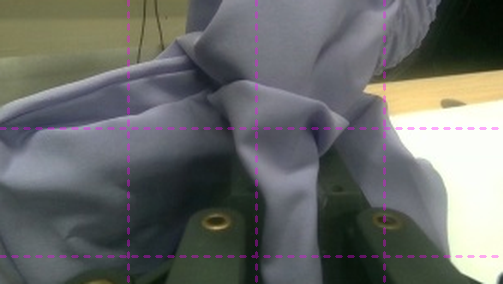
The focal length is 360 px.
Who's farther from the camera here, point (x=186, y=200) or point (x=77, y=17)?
point (x=77, y=17)
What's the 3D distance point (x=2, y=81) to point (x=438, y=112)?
146.3 cm
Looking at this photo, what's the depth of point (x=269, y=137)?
8.5 cm
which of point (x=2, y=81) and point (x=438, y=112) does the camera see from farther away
point (x=2, y=81)
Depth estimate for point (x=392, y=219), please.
7.3 cm
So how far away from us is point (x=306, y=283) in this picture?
7.6 cm
